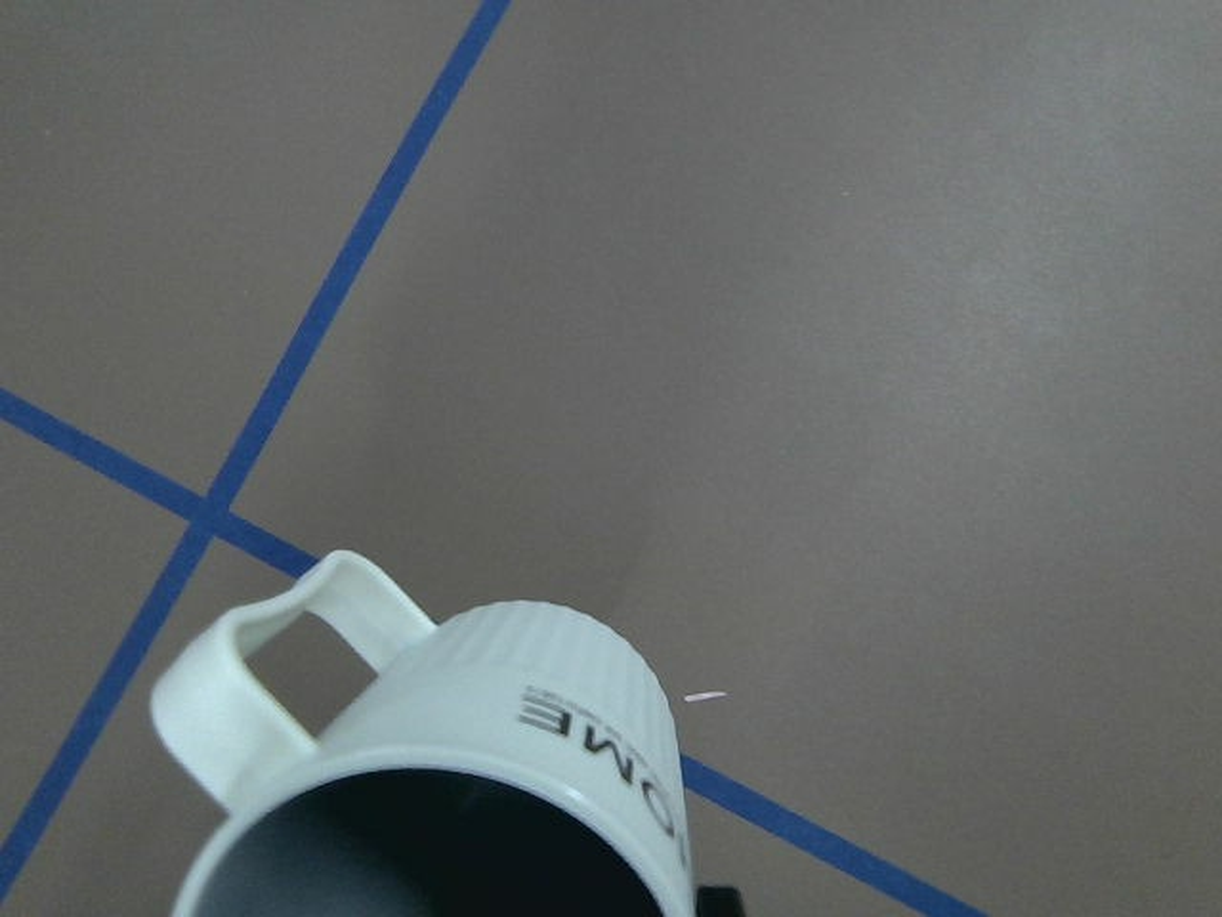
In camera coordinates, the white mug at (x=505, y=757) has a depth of 111 millimeters.
